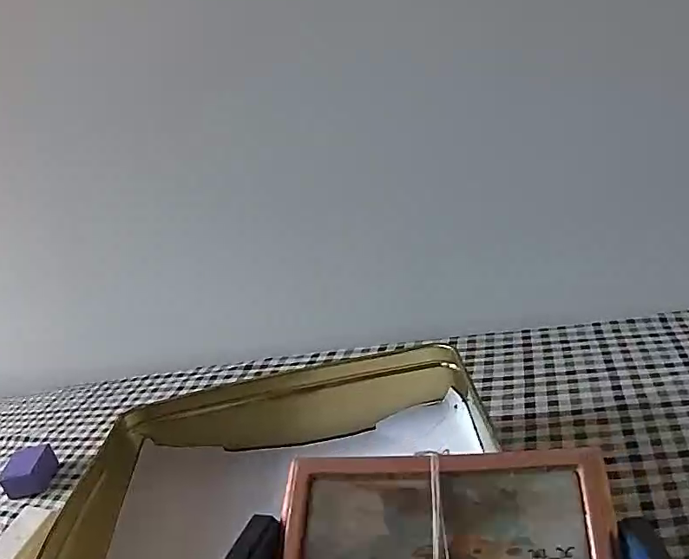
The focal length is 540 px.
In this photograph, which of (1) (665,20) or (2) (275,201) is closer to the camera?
(1) (665,20)

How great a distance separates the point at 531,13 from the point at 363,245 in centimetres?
21.8

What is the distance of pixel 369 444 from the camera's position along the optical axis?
0.910ft

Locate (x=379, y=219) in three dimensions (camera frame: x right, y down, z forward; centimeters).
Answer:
(2.6, -4.6, 40.8)

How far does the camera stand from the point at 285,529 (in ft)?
0.336

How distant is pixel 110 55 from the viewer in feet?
1.338

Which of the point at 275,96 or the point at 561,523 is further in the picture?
the point at 275,96

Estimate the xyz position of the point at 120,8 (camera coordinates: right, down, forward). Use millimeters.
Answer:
(-201, -241, 392)

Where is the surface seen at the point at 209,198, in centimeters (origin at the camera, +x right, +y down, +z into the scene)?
(-11.2, -6.9, 43.2)

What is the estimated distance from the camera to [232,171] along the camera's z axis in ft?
1.377

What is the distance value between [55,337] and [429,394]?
42.9 cm

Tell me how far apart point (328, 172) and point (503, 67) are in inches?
5.92

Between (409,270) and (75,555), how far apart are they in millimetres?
307

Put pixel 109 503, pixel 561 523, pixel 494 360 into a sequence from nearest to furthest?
pixel 561 523
pixel 109 503
pixel 494 360

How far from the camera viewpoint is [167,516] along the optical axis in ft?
0.822

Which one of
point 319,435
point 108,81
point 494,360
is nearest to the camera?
point 319,435

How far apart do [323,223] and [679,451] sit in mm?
299

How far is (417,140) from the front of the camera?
0.382m

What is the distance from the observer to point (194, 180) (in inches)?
16.90

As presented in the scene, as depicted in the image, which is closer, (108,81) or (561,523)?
(561,523)

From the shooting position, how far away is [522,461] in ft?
0.333

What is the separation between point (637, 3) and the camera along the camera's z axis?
30.8 cm

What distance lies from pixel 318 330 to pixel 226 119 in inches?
7.54
